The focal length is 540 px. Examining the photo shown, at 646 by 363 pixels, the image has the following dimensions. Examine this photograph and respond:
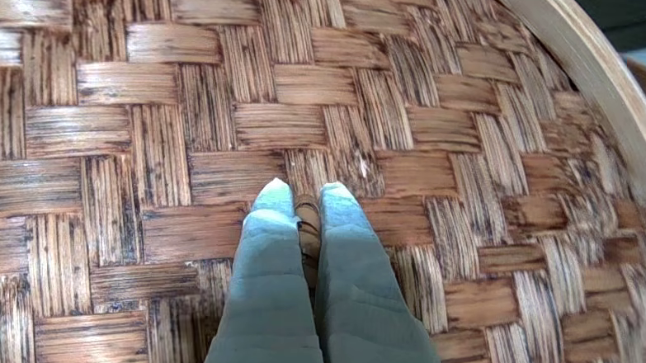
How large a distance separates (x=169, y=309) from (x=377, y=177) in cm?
6.9

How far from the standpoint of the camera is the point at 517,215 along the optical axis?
0.168 meters

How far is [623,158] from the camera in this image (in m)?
0.182

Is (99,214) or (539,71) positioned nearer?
(99,214)

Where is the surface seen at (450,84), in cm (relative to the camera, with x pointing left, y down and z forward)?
(-3.8, -2.9, 17.3)

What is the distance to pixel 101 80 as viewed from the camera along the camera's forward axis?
141 millimetres

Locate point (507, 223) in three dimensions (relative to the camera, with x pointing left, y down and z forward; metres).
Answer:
(-0.054, 0.013, 0.166)

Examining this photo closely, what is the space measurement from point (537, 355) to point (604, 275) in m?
0.035

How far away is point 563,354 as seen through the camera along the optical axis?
0.521 feet

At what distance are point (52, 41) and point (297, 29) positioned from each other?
69 millimetres

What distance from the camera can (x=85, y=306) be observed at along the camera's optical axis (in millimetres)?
122

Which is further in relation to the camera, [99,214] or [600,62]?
[600,62]

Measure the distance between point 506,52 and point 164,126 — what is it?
0.110 metres

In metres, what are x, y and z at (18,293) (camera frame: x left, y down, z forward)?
(0.073, 0.026, 0.119)

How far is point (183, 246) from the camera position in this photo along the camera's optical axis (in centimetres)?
13.3

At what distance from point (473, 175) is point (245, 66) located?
0.245 ft

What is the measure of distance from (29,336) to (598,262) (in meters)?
0.162

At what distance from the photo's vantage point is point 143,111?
0.467 feet

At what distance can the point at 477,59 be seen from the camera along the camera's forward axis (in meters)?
0.178

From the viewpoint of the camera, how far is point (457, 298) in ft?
0.506
